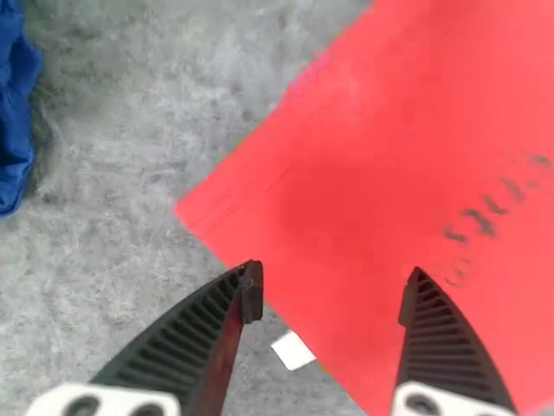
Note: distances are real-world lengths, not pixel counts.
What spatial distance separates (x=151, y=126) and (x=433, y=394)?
164 mm

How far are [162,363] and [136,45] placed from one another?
15.1cm

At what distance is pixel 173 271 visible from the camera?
202 mm

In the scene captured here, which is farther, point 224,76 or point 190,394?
point 224,76

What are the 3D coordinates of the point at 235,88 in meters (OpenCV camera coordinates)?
(-0.019, -0.056, 0.191)

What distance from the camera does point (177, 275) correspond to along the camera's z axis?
20.2cm

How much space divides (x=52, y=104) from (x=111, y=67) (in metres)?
0.033

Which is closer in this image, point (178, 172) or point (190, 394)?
point (190, 394)

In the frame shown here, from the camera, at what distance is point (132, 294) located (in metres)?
0.202

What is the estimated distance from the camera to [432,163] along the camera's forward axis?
179mm

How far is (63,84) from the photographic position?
184 millimetres

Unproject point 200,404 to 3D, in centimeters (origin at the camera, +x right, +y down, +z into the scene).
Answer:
(-1.5, 4.1, 8.0)

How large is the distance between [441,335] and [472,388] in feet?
0.059

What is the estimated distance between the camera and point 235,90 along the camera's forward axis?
19.1cm

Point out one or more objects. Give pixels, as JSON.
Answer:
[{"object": "red shirt", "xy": [407, 147]}, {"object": "small white tag", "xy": [293, 351]}]

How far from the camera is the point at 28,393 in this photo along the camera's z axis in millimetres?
205

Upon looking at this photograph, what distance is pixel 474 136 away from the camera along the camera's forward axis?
176 millimetres
